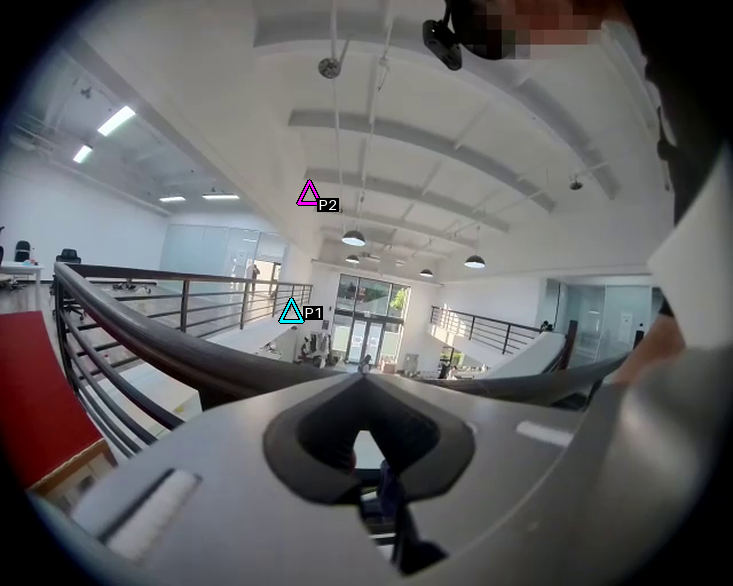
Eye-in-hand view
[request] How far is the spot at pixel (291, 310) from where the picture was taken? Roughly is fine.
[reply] 492 cm.
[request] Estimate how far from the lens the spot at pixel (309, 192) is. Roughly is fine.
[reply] 400 cm.
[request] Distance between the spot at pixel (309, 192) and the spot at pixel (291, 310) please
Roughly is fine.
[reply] 332 cm.
